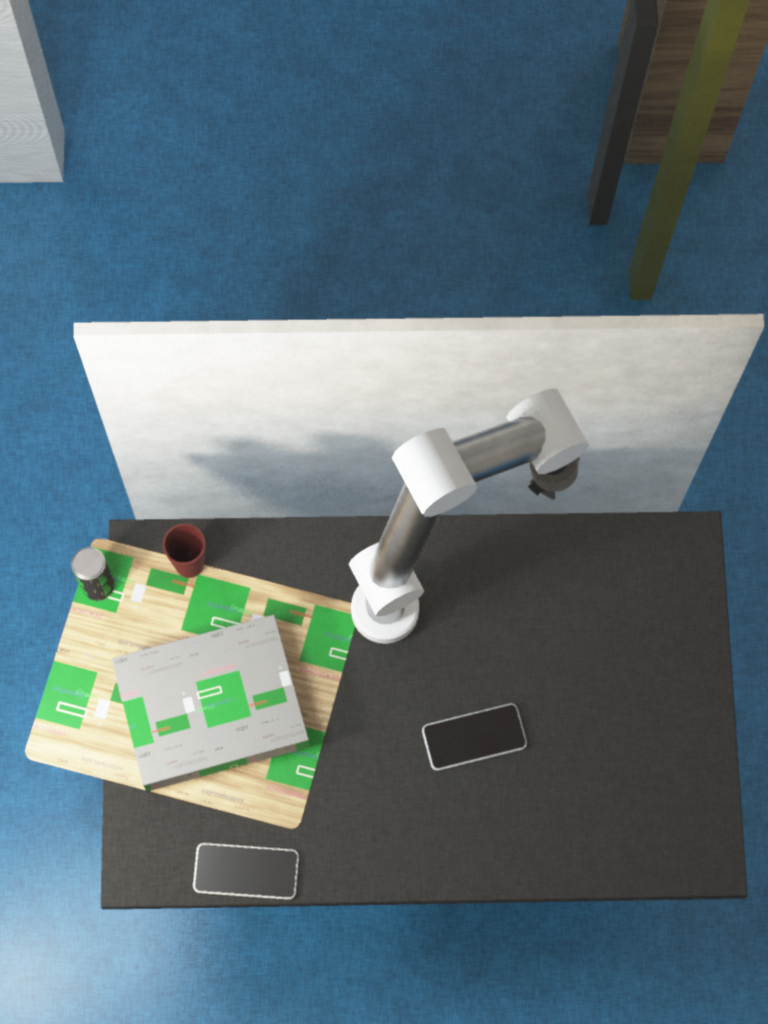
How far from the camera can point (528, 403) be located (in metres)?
2.92

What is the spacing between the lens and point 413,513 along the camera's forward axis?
290.8 centimetres

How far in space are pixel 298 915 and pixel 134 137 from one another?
1.63 m

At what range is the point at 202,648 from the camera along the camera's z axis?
3.33 metres

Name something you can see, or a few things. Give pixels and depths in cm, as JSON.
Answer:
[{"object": "can", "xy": [92, 573], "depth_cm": 329.0}, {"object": "box", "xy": [210, 703], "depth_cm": 330.8}]

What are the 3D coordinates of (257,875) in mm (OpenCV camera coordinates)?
(-195, 561, 3278)

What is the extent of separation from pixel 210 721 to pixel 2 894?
854 mm

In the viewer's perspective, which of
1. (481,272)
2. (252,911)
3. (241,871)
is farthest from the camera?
(481,272)

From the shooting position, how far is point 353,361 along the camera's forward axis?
3.25 meters

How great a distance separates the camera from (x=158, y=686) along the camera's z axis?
130.52 inches

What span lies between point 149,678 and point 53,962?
838mm

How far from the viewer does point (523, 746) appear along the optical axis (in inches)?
131.64

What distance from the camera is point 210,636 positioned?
3340mm

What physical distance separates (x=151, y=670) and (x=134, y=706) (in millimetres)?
62

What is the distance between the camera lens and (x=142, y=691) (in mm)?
3313

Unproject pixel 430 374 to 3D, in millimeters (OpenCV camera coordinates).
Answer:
(72, -214, 3305)

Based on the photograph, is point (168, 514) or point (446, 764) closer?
point (446, 764)

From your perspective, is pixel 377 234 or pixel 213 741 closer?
pixel 213 741
